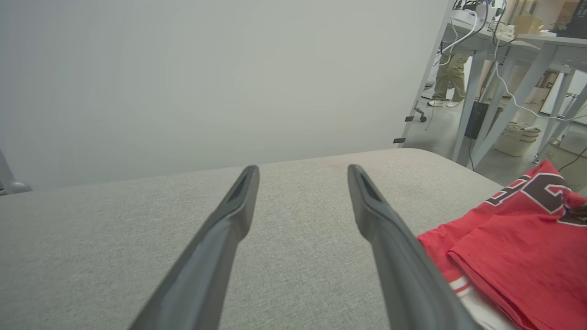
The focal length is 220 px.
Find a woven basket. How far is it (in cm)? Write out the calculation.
Location: (515, 138)
Edge pixels: (508, 155), (525, 124)
Span in pixels = sqrt((525 - 508)^2 + (155 - 124)^2) = 35 px
True span: about 27.8 cm
Distance = focal length * true span / span in pixels = 220 * 27.8 / 35 = 174.7 cm
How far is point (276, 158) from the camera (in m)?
0.723
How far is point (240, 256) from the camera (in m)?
0.245
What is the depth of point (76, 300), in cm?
18.5
